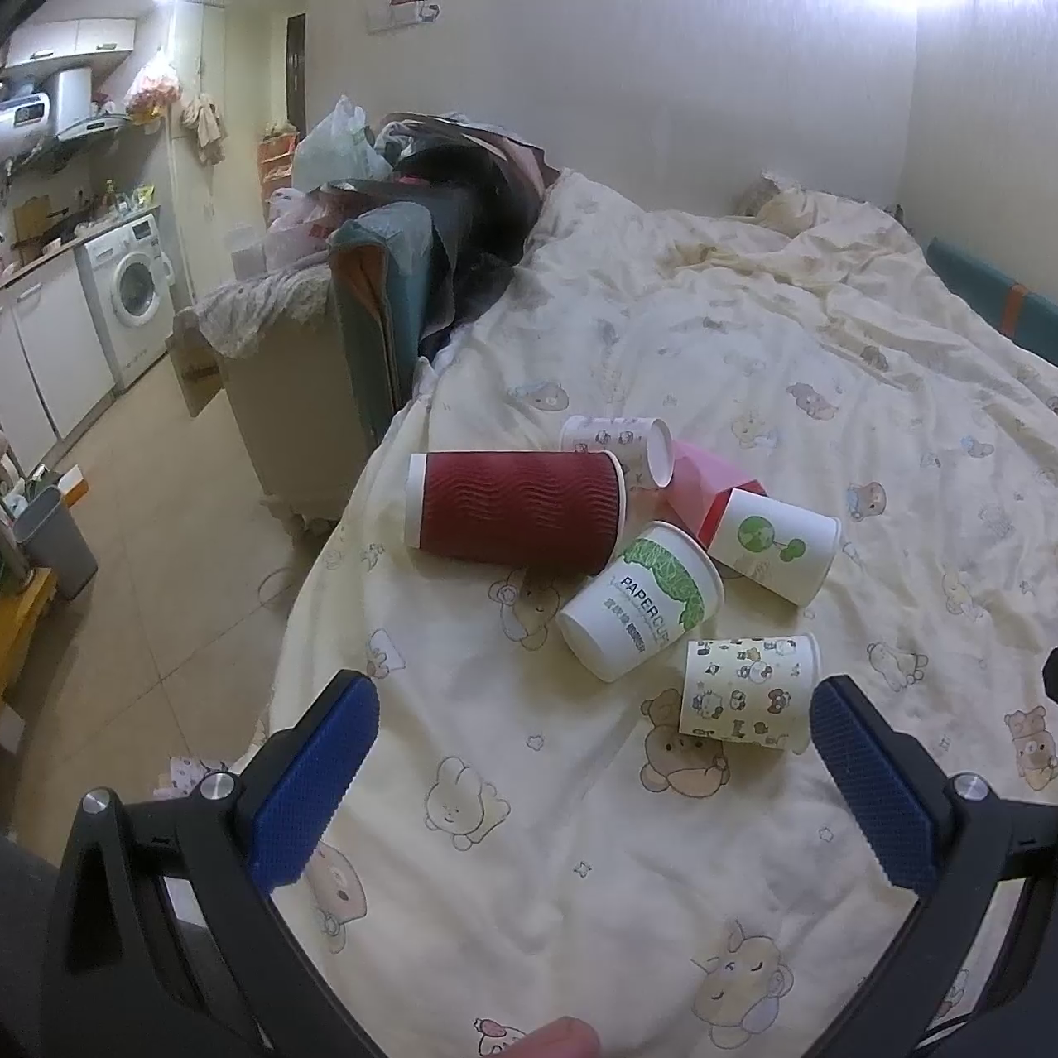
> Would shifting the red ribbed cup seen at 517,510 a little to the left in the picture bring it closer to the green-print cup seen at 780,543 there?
no
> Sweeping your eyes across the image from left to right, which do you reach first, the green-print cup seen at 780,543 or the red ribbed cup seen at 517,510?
the red ribbed cup
